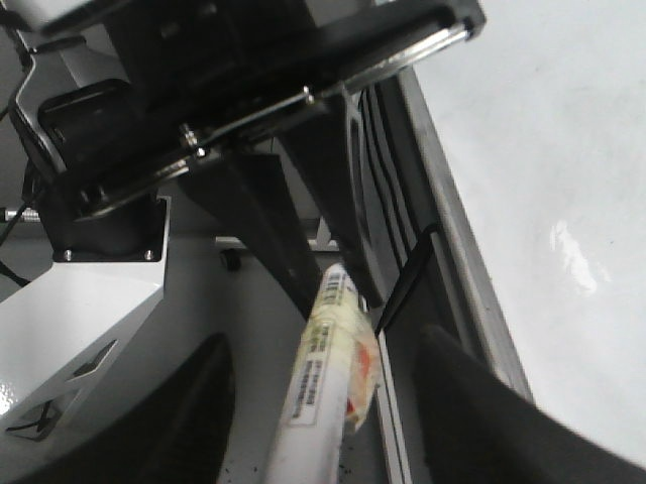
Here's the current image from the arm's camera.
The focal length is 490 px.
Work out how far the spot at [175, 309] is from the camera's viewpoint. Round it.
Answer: 127 cm
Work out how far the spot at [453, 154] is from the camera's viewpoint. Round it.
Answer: 46 cm
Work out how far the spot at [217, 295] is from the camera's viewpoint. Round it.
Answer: 131 cm
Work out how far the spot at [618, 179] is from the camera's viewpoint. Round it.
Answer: 35 cm
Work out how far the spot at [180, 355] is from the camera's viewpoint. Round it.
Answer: 120 cm
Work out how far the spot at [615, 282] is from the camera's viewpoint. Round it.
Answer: 33 cm
